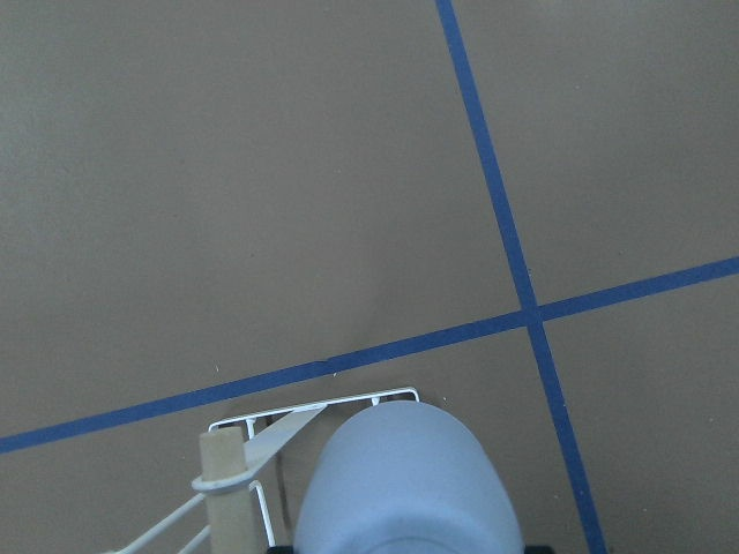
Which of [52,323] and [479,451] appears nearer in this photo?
[479,451]

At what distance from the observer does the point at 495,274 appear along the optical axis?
0.340 m

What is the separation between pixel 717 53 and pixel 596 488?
0.934ft

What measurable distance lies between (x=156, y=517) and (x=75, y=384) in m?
0.103

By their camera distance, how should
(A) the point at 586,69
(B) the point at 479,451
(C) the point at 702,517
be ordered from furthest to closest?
(A) the point at 586,69 > (C) the point at 702,517 > (B) the point at 479,451

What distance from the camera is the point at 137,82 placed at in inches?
14.74

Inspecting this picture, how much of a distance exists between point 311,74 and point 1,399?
30.4cm

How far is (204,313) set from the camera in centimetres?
35.5

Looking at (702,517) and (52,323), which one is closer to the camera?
(702,517)

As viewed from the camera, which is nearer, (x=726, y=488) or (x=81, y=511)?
(x=726, y=488)

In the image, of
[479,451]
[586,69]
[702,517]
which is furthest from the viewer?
[586,69]

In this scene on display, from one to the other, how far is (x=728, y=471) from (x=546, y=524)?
0.112m

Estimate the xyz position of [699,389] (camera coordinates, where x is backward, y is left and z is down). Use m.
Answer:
(-0.323, -0.199, 0.067)

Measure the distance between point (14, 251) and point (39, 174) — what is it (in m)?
0.056

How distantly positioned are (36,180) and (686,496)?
470mm

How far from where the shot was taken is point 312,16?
0.367m

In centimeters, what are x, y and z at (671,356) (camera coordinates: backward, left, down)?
(-32.6, -18.4, 4.7)

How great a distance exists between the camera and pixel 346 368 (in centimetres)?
34.2

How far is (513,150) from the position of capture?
1.137 feet

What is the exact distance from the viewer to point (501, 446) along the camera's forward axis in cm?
33.0

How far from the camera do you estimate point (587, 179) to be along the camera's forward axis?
34.1 cm

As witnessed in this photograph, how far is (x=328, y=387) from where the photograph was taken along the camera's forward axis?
34.2cm

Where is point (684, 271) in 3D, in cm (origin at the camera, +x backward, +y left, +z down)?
(-33.0, -19.4, -0.5)
